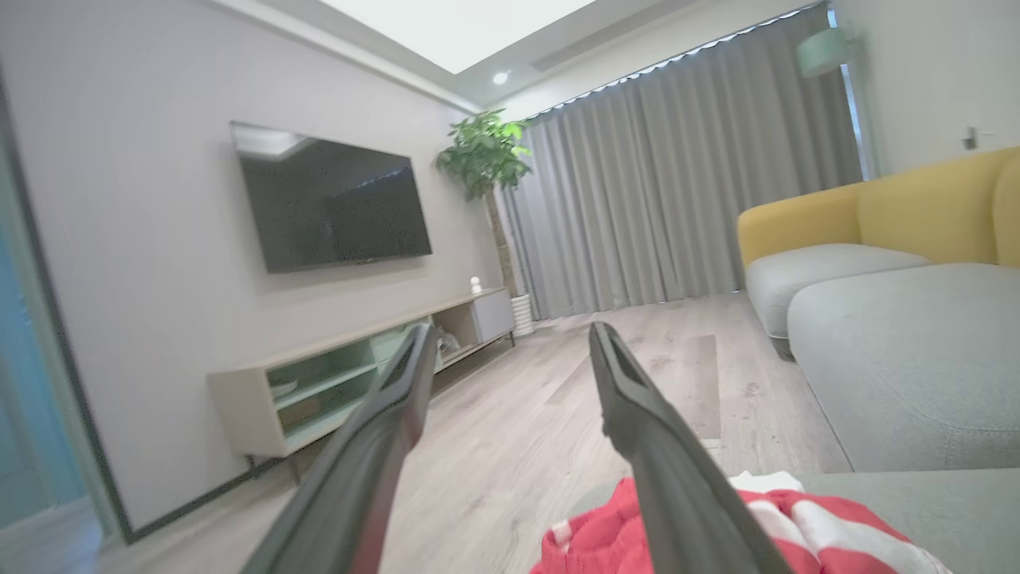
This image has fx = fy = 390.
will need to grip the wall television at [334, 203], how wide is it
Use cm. 74.0 centimeters
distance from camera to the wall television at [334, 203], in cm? 218.6 centimeters
